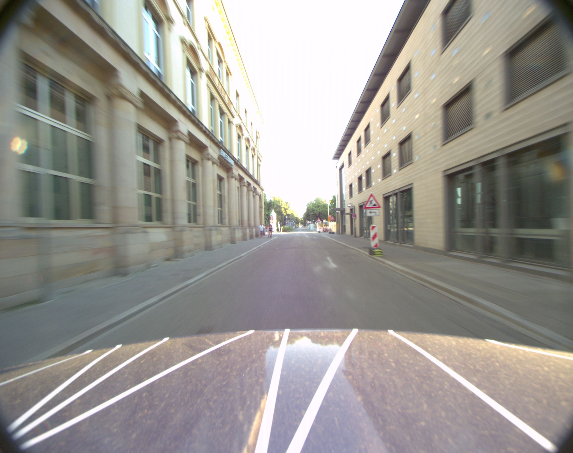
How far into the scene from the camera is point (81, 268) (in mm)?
5353

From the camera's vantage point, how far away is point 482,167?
21.1 ft

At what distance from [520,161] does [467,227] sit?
25.0ft

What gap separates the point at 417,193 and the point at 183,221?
37.3 ft

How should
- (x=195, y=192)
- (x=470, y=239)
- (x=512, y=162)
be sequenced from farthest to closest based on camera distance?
(x=195, y=192) → (x=470, y=239) → (x=512, y=162)

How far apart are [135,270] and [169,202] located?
4.12 meters

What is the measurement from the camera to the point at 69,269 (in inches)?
200

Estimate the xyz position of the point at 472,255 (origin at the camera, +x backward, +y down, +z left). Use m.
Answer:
(-7.82, 1.03, -7.21)

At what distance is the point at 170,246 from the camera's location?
9.01m

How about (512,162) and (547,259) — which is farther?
(512,162)

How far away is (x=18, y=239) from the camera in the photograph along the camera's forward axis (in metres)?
4.04

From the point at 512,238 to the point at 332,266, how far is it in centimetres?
525

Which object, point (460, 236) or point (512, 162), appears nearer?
point (512, 162)

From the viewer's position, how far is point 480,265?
649 centimetres

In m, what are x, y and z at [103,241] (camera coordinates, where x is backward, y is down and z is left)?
(-6.08, 0.39, 5.56)

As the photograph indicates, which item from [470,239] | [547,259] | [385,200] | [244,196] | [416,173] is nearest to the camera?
[547,259]

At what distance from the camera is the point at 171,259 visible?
29.5 feet

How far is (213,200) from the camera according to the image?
12978 millimetres

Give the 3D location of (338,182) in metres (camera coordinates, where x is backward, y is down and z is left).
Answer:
(-30.12, -6.93, -7.63)

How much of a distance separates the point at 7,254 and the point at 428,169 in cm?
1299

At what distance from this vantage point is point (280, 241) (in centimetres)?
2134

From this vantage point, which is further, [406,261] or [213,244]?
[213,244]

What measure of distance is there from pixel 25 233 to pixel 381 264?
34.4ft
